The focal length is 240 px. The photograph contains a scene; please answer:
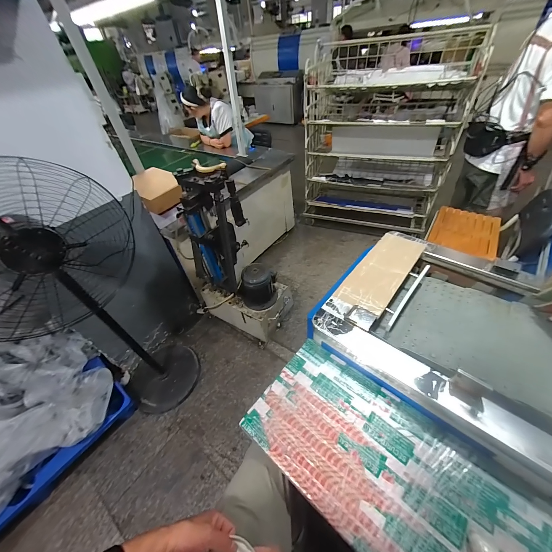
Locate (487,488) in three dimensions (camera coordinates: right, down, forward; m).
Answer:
(0.442, 0.444, 0.501)

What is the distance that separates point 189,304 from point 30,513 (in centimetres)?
120.8

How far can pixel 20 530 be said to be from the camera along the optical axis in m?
1.08

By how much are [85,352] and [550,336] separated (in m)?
2.18

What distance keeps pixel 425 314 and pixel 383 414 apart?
0.37m

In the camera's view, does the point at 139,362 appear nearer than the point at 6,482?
No

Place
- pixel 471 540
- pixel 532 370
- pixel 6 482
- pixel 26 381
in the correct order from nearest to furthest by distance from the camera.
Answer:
pixel 471 540
pixel 532 370
pixel 6 482
pixel 26 381

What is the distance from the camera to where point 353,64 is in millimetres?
1682

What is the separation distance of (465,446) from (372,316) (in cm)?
35.1

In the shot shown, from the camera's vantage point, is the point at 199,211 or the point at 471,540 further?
the point at 199,211

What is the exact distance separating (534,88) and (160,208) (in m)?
1.85

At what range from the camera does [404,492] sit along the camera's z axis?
1.681 feet

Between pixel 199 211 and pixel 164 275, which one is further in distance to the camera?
pixel 164 275

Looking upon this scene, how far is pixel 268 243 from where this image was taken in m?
2.15

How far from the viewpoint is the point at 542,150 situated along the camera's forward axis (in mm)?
1131

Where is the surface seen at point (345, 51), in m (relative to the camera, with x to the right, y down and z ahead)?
(0.475, -1.527, 1.635)

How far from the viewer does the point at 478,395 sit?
0.53 metres

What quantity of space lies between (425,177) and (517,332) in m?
1.74

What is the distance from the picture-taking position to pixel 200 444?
4.128ft

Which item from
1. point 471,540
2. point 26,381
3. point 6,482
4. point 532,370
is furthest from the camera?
point 26,381

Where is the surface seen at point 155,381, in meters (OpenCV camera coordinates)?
(-0.769, 0.675, 1.532)

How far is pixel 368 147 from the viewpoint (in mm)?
2015

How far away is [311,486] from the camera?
536 millimetres
